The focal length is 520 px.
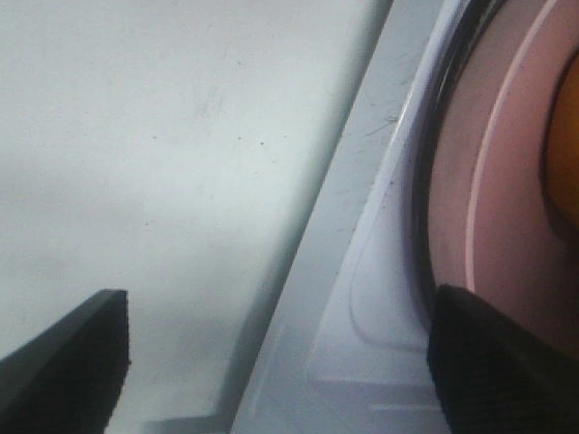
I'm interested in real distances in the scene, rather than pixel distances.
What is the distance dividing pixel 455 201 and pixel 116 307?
0.383 feet

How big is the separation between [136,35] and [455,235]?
12.9 cm

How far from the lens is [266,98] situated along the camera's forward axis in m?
0.212

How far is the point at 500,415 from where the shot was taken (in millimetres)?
93

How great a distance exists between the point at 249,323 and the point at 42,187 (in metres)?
0.109

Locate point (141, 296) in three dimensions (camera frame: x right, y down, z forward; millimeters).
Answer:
(-59, 32, 207)

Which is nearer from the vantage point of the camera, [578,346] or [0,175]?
[0,175]

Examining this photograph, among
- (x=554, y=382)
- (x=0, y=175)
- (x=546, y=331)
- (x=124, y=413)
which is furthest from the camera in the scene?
(x=546, y=331)

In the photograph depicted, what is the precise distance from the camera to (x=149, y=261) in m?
0.204

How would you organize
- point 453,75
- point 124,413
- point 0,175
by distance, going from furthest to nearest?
point 124,413, point 453,75, point 0,175

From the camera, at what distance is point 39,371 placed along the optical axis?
0.269ft

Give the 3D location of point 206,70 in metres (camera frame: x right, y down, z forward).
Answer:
(-0.031, -0.055, 0.194)

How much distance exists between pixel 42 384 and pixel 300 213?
0.167m

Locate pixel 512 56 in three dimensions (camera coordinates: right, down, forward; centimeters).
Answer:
(7.1, -5.2, 16.6)

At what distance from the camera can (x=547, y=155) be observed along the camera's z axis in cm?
23.8

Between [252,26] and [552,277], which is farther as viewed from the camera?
[552,277]

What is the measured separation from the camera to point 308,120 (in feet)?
0.741

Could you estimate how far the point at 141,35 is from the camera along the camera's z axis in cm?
17.6

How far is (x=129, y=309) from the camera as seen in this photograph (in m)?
0.206

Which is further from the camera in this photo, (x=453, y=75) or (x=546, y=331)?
(x=546, y=331)

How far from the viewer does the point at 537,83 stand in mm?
223

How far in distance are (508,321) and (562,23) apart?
0.171 metres

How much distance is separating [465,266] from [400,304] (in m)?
0.058
